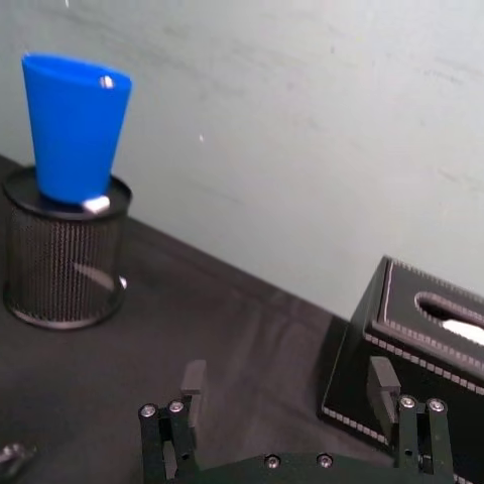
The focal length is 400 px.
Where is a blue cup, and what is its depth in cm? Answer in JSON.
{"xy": [75, 127], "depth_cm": 23.2}
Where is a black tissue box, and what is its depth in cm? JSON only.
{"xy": [462, 373], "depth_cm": 24.3}
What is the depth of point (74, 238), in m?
0.26
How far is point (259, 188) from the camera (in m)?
0.73
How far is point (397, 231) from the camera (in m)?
0.68
